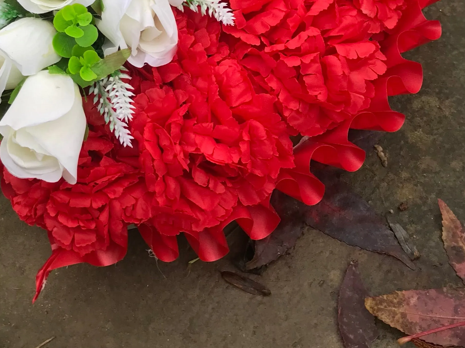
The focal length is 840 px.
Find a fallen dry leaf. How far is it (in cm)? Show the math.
Position in the image: (351, 218)
Opposite edges: (312, 170), (415, 268)
Size in the image = √((415 - 312)² + (268 - 170)²) = 142 px
True size ≈ 10.1 cm
Distance from the camera = focal length × true size / size in the image = 840 × 10.1 / 142 = 59.7 cm
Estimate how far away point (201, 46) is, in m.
0.49
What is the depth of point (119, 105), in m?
0.46
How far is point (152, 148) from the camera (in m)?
0.47
